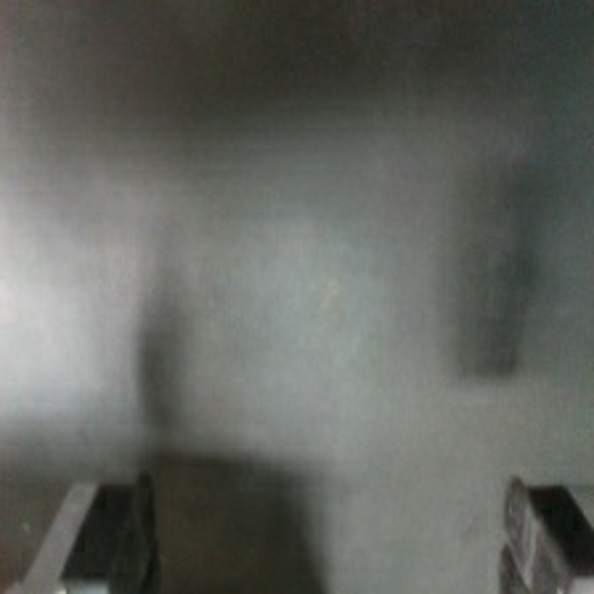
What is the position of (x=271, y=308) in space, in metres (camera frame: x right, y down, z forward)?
(-0.006, 0.002, 0.088)

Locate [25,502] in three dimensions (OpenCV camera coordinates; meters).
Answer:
(-0.065, 0.028, 0.099)

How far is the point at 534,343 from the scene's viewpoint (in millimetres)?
95

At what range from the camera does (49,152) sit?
0.249ft

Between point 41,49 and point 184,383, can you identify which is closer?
point 41,49

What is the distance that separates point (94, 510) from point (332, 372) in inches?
1.93

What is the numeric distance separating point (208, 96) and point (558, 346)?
8.2 centimetres

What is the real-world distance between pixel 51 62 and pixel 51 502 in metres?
0.06

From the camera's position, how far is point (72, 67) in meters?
0.07

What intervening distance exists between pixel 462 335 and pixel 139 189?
7.0 cm

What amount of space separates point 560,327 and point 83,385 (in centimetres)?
10.5

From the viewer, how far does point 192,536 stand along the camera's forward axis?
10.6cm

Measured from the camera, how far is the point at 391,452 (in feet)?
0.33

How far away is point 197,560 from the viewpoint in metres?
0.11

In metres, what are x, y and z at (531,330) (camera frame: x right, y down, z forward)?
(0.051, 0.005, 0.094)

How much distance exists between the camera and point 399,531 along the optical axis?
0.11 m

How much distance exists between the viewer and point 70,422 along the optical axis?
0.306ft

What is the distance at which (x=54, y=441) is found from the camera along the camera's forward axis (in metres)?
0.10

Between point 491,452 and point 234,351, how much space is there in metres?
0.06
